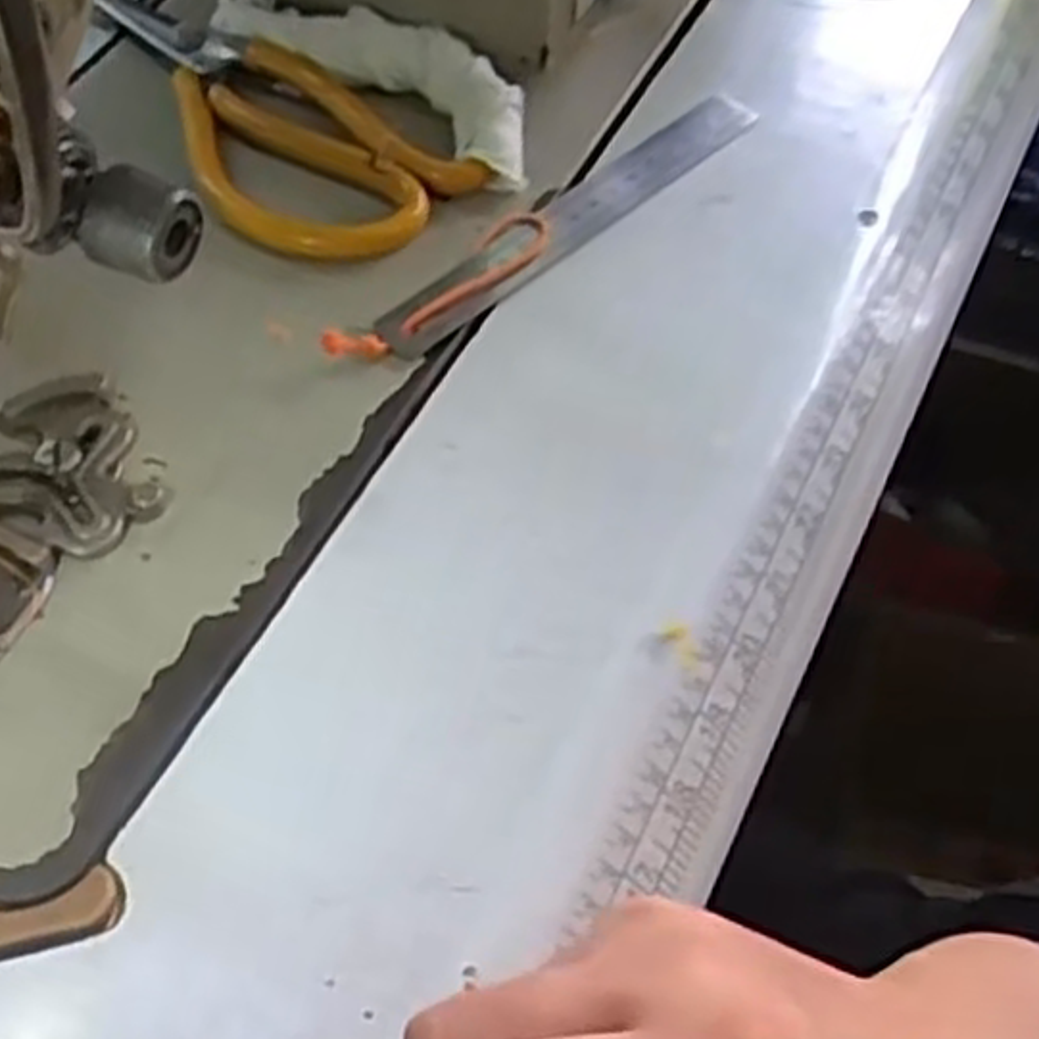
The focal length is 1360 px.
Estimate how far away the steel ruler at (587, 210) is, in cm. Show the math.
Edges: (386, 345), (744, 105)
Actual size ~ 13.9 cm
Apparent size = sqrt((744 - 386)**2 + (345 - 105)**2) = 431 px
Distance = focal length * actual size / apparent size = 1360 * 13.9 / 431 = 43.9 cm
